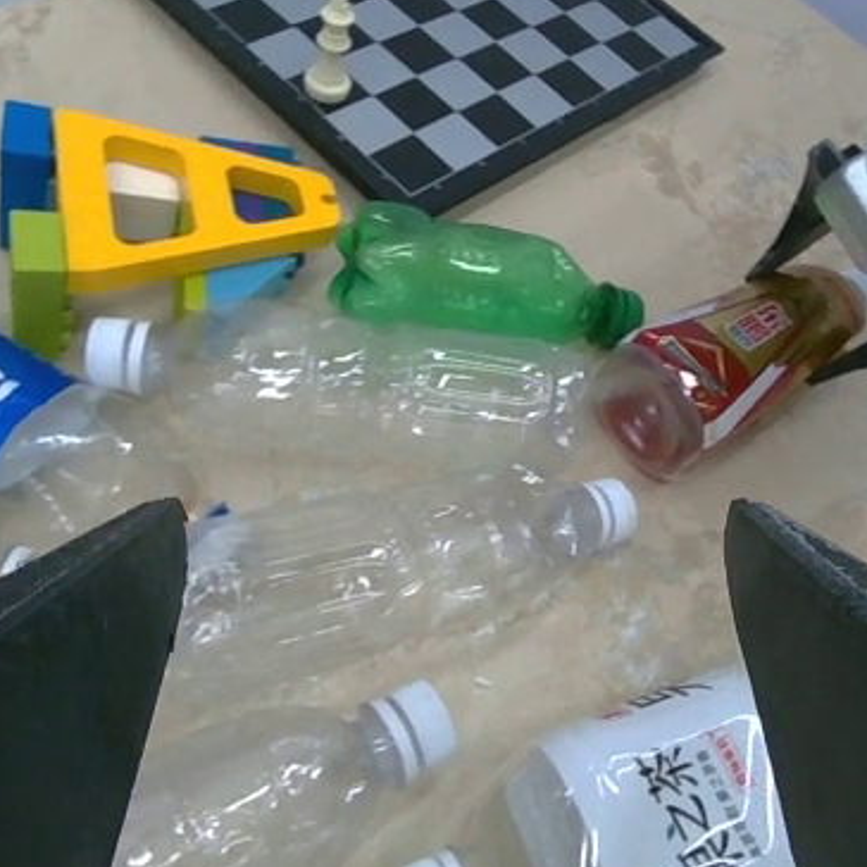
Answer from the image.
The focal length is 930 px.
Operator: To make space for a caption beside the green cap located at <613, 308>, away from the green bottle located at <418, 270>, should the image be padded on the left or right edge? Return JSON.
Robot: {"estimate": "right"}
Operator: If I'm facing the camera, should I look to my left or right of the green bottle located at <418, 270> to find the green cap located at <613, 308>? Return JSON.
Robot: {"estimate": "left"}
